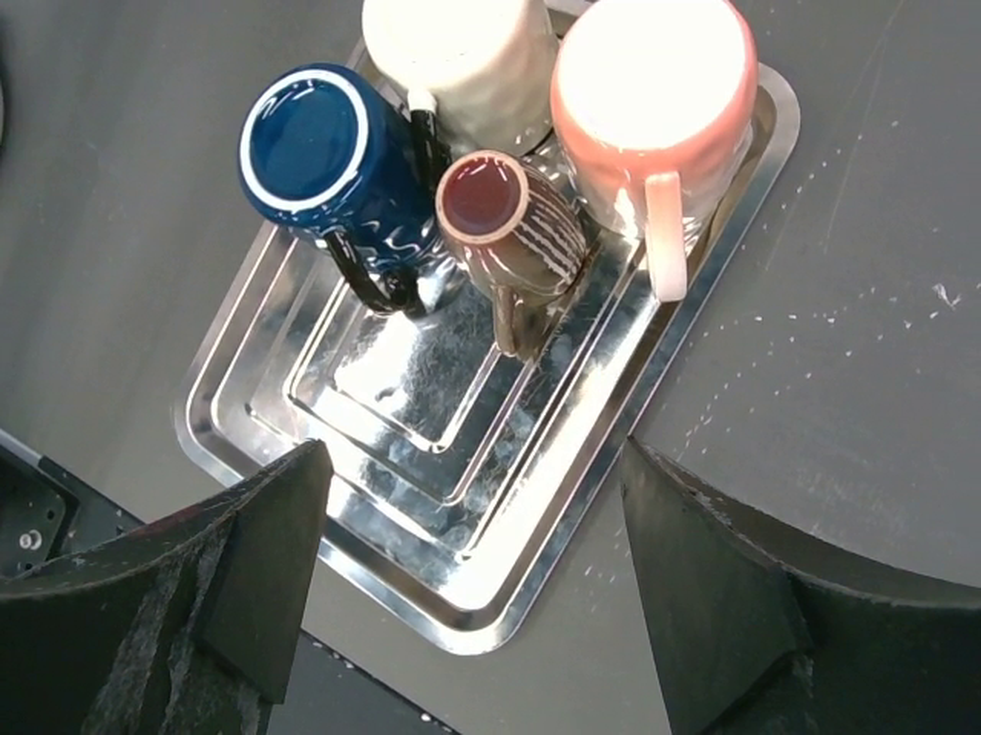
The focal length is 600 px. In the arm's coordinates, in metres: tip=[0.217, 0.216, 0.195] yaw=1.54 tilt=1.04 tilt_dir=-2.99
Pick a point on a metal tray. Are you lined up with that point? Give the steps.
Metal tray: at (460, 622)
Going straight down, the gripper lands at: (577, 456)
Error right in the image ≈ -0.065 m
Error up in the image ≈ -0.091 m
Image right, in the arm's axes = (cos(yaw), sin(yaw)) = (cos(1.54), sin(1.54)) = (0.031, 1.000)
Image up, in the arm's axes = (-sin(yaw), cos(yaw)) = (-1.000, 0.031)
Move = error right · image right + error up · image up = -0.065 · (0.031, 1.000) + (-0.091) · (-1.000, 0.031) = (0.089, -0.068) m
Goal = tip + move = (0.217, 0.216) + (0.089, -0.068) = (0.306, 0.148) m
Length of the move = √(0.089² + (-0.068)²) = 0.112 m
Lined up (within 0.02 m)? 0.112 ≥ 0.02, so no
